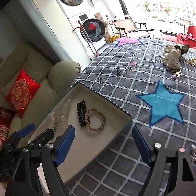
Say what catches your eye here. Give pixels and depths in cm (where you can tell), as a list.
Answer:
- tan braided bracelet (96, 121)
- blue star (162, 103): 18.0 cm
- grey checked cloth (121, 165): 14.3 cm
- black hair clip (82, 115): 23.6 cm

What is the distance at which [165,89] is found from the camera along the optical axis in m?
0.20

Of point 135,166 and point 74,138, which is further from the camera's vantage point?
point 74,138

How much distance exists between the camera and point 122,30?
1.07 meters

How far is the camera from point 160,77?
22.3 centimetres

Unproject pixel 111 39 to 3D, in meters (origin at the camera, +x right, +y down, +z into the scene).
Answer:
(0.286, -1.318, 1.754)

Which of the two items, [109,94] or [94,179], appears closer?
[94,179]

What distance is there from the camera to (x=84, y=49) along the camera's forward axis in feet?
3.77

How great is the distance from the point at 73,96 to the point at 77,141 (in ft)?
0.48

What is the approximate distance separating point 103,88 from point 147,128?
169 mm

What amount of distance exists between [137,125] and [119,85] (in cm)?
12.7

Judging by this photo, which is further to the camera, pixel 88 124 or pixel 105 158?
pixel 88 124

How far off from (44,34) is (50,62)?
376 millimetres

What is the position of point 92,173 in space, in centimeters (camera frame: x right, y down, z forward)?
(-1.4, 16.2, 15.1)

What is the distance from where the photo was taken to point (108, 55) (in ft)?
1.28

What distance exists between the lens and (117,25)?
3.859ft

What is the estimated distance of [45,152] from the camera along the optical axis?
0.06m

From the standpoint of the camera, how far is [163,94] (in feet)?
0.63
